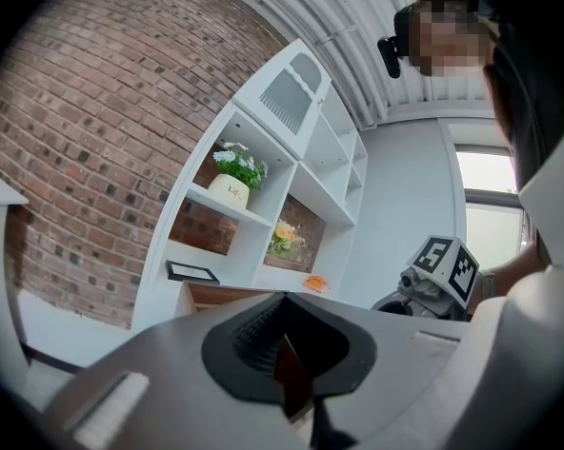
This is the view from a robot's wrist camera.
Depth to pixel <229, 243>, please. Use centimeters.
Roughly 68.7 centimetres.
Farther one, pixel <300, 154> or pixel <358, 220>?
Pixel <358, 220>.
How far is pixel <384, 290> from me, looking through this camera in centimeters?
Roughly 90.7 centimetres.
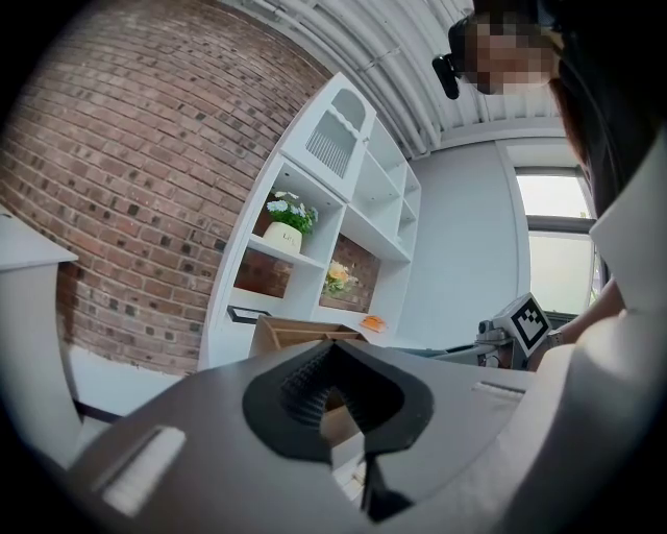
Depth to pixel <218, 238>, please. Use centimeters.
Roughly 55.1 centimetres.
Farther one, pixel <227, 147> or pixel <360, 178>?
Pixel <360, 178>.
How far is pixel <397, 213> from me, looking through this camera in centimeters?
Roughly 87.9 centimetres.
